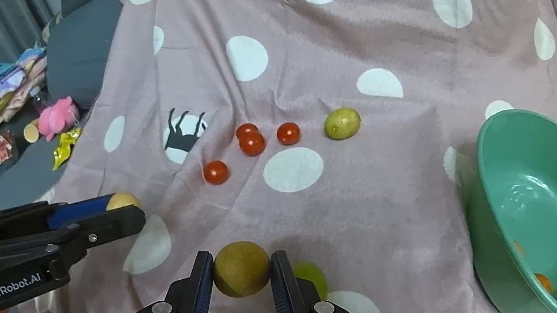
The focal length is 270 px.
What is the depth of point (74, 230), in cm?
12.0
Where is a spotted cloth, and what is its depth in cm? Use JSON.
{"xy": [422, 12], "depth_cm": 23.8}
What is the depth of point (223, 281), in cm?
10.8
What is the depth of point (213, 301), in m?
0.190
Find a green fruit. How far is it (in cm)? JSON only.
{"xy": [241, 264], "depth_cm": 10.9}
